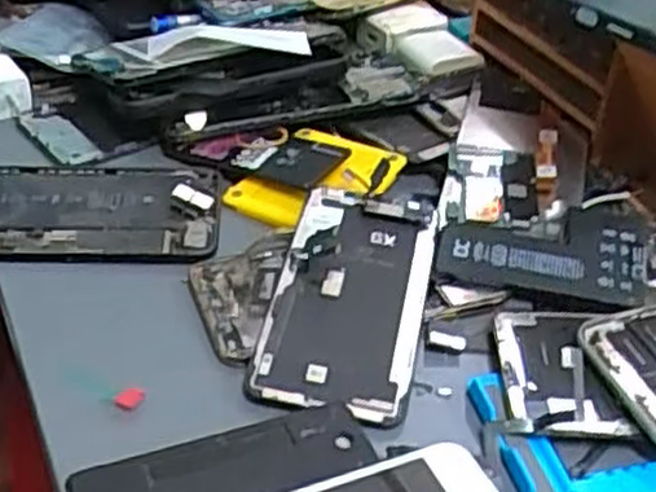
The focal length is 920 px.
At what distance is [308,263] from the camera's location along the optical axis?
1.393 ft

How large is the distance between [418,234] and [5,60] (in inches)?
11.47

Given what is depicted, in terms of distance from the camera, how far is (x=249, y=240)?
0.456 m

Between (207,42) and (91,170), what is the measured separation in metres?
0.111

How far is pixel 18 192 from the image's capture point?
1.573 ft

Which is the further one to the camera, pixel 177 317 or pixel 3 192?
pixel 3 192

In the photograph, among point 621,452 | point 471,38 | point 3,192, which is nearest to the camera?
point 621,452

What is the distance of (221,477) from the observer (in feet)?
1.076

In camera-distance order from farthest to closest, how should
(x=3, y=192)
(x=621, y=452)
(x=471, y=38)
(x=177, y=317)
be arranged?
1. (x=471, y=38)
2. (x=3, y=192)
3. (x=177, y=317)
4. (x=621, y=452)

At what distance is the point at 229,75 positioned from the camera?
1.749ft

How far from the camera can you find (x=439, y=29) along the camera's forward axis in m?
0.615

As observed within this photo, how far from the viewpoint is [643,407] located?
1.207 ft

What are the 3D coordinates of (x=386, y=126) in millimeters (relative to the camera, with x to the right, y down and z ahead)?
(34, -70, 538)

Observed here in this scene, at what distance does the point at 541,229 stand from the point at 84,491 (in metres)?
0.250

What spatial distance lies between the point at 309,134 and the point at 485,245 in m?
0.127

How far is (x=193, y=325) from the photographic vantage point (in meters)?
0.410

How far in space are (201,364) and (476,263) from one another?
138mm

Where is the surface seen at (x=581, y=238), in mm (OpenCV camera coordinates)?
(122, -3, 447)

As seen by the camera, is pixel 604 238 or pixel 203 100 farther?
pixel 203 100

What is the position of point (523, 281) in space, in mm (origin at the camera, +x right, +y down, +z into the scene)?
(91, 17, 430)

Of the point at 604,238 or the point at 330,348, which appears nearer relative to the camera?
the point at 330,348

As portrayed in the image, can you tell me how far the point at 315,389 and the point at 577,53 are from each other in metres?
0.285

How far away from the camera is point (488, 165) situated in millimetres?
486
